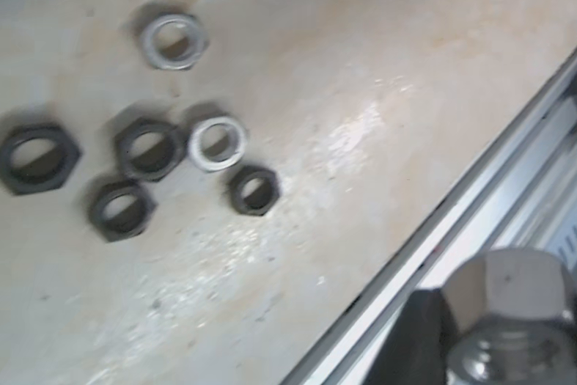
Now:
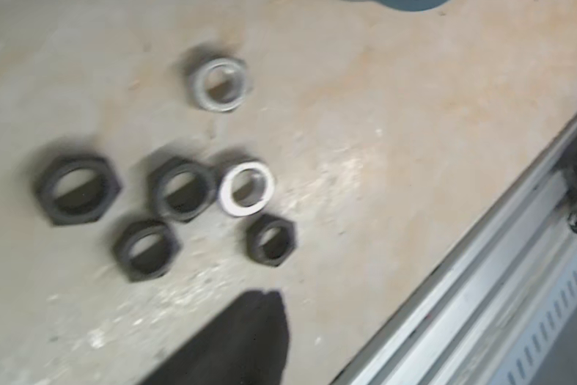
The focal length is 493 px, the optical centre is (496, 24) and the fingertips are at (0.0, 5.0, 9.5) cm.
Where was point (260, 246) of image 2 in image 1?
[243, 198]
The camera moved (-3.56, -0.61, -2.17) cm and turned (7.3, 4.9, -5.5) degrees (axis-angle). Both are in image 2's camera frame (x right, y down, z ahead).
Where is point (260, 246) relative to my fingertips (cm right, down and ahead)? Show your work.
In image 1: (243, 198)
Lens distortion: small
Corrected for the turn = (243, 198) rotated by (-7.3, -4.9, 5.5) degrees = (150, 253)
Shift in x = 150 - 260 = -110 px
Pixels from centre = 150 - 496 = -346 px
Depth = (focal length * move right - pixels from centre * move ahead) / shift = (493 * (-3.56) - (-346) * (-2.17)) / (-110) = (-1755.08 - 750.82) / (-110) = -2505.9 / (-110) = 22.8 cm
Right of the camera ≈ -11.0 cm
Down from the camera ≈ 9.6 cm
Offset = (right, down, depth) - fingertips = (-11.0, 9.6, 22.8) - (0.0, 5.0, 9.5) = (-11.0, 4.6, 13.3) cm
Between the fingers? no
